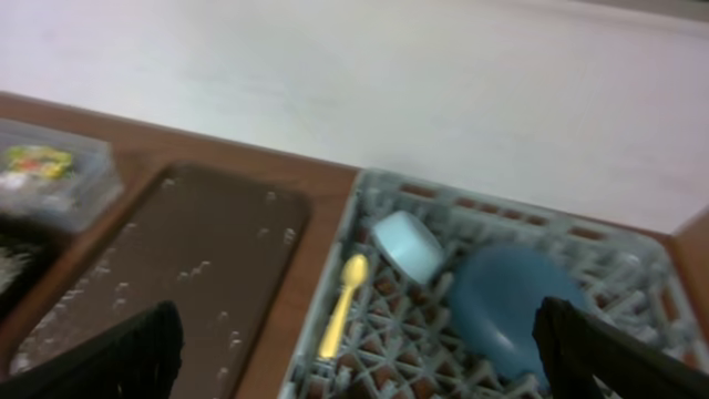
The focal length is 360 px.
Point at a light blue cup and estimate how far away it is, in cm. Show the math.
Position in the image: (404, 239)
Edge pixels: (382, 219), (436, 273)
Apparent size = sqrt((436 - 382)^2 + (273 - 219)^2) = 76 px
Physical size ≈ 10.8 cm
Distance = focal length * physical size / apparent size = 360 * 10.8 / 76 = 51.2 cm
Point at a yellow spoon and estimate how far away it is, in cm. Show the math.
Position in the image: (356, 272)
Edge pixels: (329, 358), (360, 254)
Apparent size = sqrt((360 - 329)^2 + (358 - 254)^2) = 109 px
Physical size ≈ 15.6 cm
Distance = focal length * physical size / apparent size = 360 * 15.6 / 109 = 51.5 cm
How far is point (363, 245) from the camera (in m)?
0.604
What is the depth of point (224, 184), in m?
0.684
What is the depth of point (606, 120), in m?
0.554
